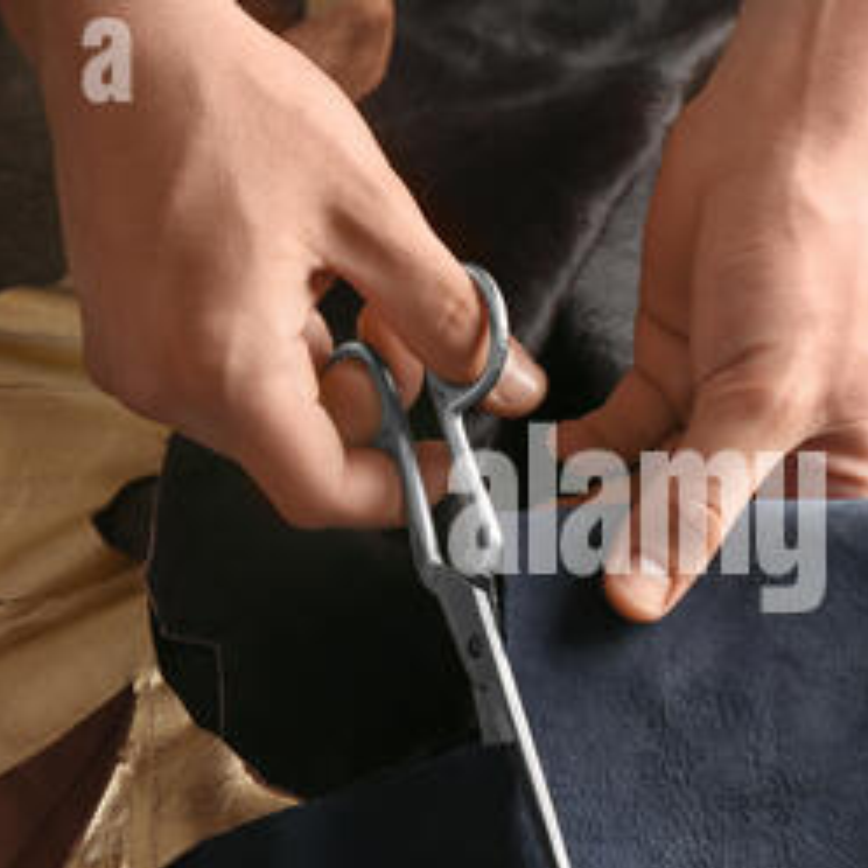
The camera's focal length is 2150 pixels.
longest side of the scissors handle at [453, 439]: 8.3 cm
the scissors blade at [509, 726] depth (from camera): 49.3 cm
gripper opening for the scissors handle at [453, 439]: 2.5 cm
